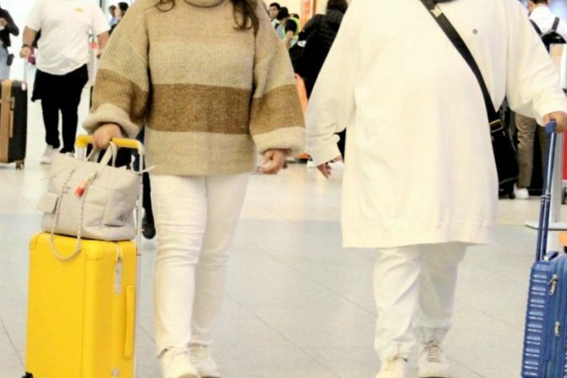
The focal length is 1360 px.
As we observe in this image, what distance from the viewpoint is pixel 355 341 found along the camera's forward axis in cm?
524

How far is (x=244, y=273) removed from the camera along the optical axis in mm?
6764

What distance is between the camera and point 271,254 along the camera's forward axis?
24.5ft

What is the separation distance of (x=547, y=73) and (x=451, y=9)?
41 cm

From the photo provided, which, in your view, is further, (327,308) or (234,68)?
(327,308)

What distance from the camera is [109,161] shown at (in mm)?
4478

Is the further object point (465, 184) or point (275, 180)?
point (275, 180)

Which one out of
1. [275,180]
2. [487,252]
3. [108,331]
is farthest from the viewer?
[275,180]

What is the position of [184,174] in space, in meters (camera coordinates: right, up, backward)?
(-0.30, 0.04, -4.21)

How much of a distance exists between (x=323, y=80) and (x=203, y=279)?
29.9 inches

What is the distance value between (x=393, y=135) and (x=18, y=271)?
2803 millimetres

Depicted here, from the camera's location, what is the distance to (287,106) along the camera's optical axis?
432cm

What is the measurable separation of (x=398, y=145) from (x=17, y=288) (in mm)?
2402

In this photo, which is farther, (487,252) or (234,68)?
(487,252)

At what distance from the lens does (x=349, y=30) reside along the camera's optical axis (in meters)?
4.45

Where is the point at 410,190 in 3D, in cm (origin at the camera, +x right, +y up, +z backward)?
(40, -1, -431)

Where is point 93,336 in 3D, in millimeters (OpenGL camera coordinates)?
(-560, -436, -4057)

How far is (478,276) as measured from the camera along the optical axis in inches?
274

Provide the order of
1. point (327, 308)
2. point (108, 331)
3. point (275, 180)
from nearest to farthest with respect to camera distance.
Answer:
point (108, 331) < point (327, 308) < point (275, 180)

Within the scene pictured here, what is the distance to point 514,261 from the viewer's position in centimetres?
752

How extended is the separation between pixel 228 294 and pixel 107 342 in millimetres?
2073

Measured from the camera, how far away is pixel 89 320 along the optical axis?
4.05m

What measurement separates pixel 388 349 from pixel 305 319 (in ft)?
4.53
